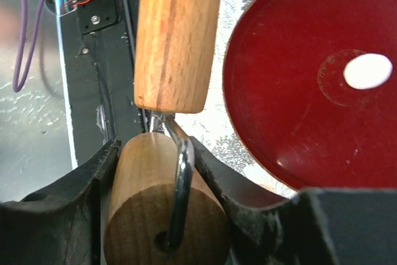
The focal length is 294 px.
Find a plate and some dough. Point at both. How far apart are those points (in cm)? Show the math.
Plate: at (299, 123), depth ≈ 36.3 cm
Dough: at (368, 70), depth ≈ 32.2 cm
Gap in the image plane ≈ 8.3 cm
Depth gap = 36.3 − 32.2 = 4.1 cm
Straight-line distance = √(gap in the image plane² + depth gap²) = √(8.3² + 4.1²) = 9.3 cm
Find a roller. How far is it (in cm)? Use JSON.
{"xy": [178, 21], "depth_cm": 8.5}
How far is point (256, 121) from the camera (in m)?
0.382
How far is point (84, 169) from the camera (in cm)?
9.9
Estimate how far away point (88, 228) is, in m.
0.073
